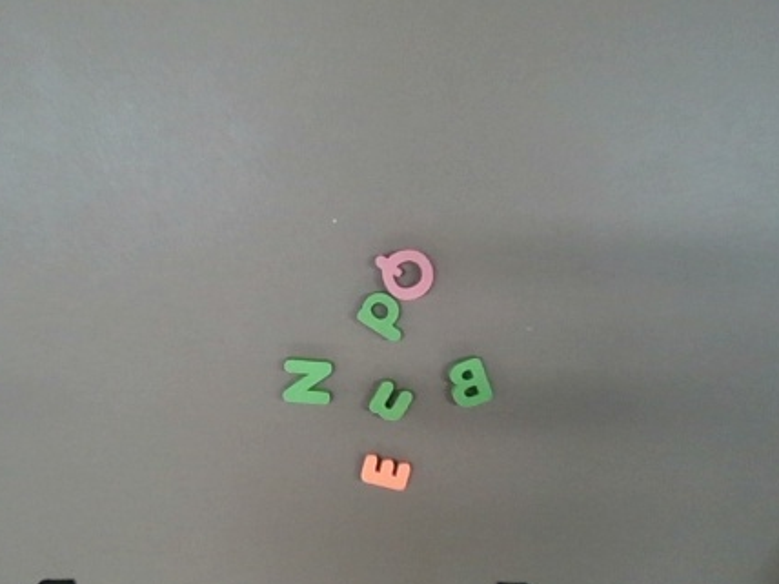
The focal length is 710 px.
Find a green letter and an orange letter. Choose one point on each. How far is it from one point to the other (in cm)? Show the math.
Green letter: at (472, 392), depth ≈ 47.8 cm
Orange letter: at (386, 473), depth ≈ 48.8 cm
Difference in the image plane ≈ 8.1 cm
Depth difference = 48.8 − 47.8 = 1.0 cm
Distance = √(difference in the image plane² + depth difference²) = √(8.1² + 1.0²) = 8.2 cm
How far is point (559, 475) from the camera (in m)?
0.494
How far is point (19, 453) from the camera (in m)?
0.498
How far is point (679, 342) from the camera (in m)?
0.472
